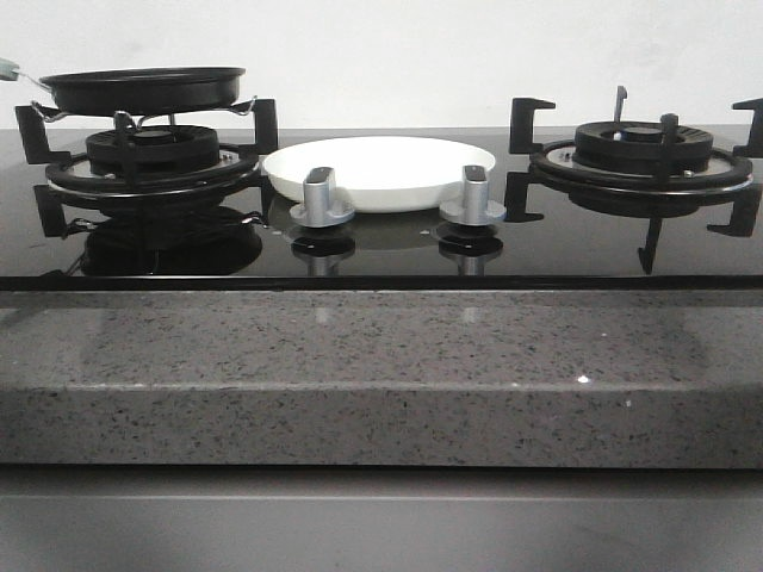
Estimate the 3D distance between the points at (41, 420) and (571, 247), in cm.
74.0
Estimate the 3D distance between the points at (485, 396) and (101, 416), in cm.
15.6
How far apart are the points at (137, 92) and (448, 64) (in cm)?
43.8
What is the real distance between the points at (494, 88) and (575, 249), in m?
0.257
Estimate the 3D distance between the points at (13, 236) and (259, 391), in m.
0.802
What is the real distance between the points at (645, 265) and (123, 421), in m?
0.790
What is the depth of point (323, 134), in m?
0.789
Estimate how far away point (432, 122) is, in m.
0.781
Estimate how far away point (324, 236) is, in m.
0.362
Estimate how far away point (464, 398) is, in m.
0.233
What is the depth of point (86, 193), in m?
0.459
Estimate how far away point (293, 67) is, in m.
0.763
